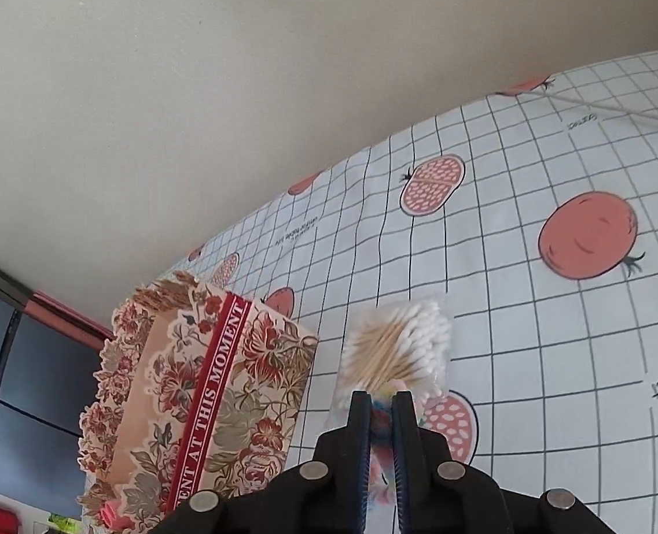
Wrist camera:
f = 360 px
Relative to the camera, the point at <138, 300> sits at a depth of 37.3 cm.
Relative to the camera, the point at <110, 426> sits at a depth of 33.4 cm.
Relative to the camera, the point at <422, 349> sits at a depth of 19.5 cm.
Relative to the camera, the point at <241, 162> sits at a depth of 54.5 cm.
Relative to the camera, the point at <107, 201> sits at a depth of 68.0 cm.
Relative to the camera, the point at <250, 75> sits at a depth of 41.3 cm.
